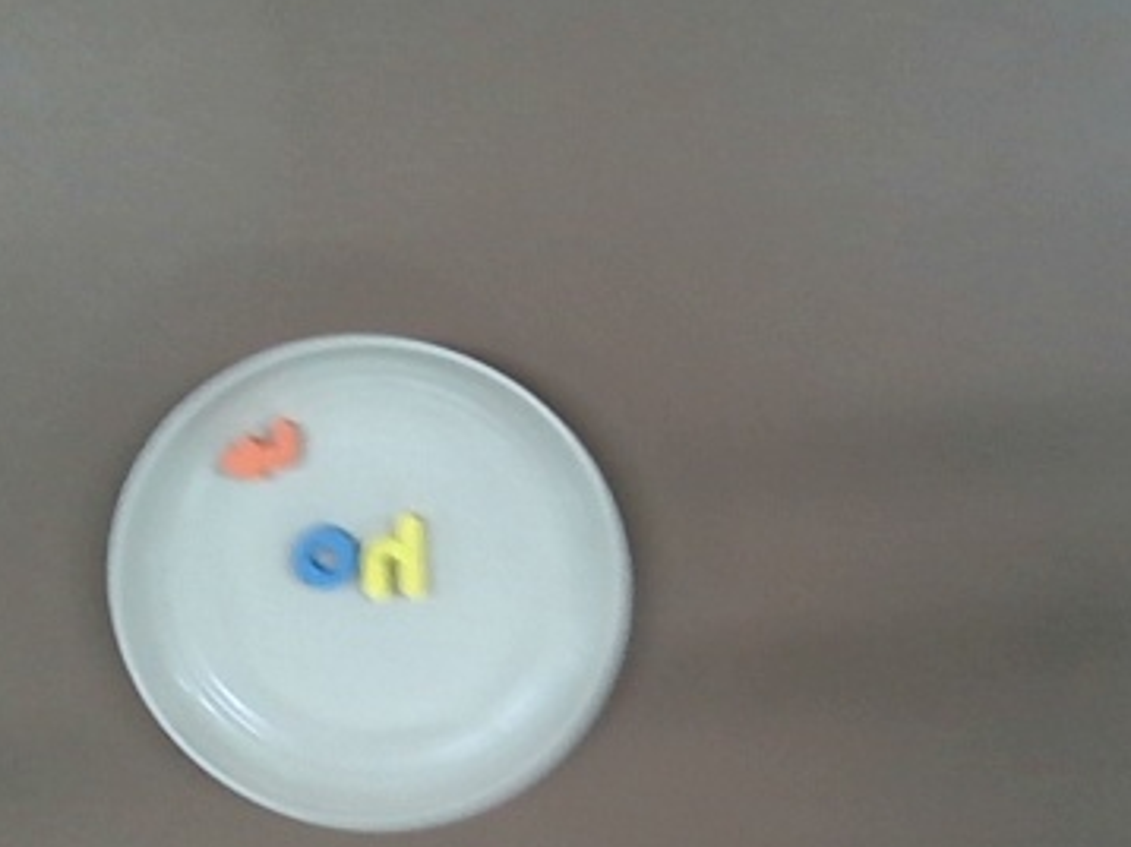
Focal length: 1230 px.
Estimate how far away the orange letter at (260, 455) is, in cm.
47.8
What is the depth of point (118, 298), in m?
0.458
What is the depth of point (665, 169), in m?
0.453
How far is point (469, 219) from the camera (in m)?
0.455
